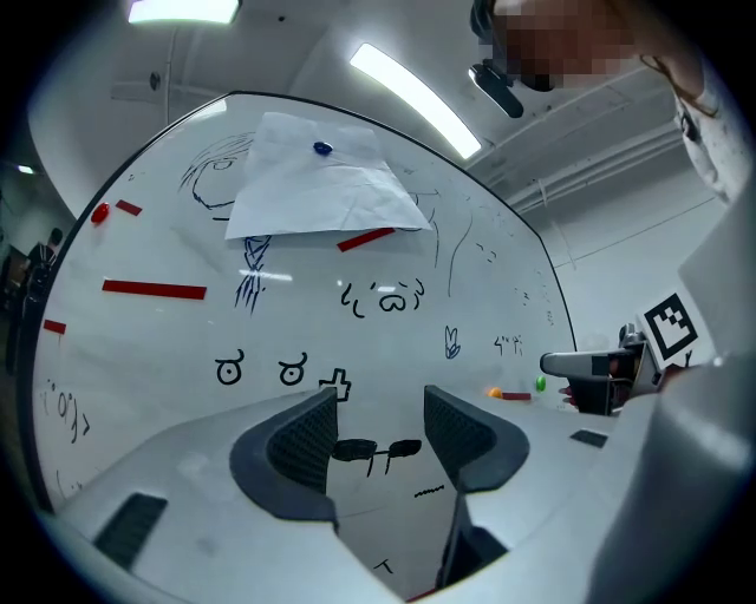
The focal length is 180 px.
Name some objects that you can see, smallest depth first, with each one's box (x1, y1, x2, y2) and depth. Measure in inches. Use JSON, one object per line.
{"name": "red tape strip", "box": [338, 228, 395, 252], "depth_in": 7.1}
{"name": "white paper sheet", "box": [226, 112, 431, 239], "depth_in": 7.2}

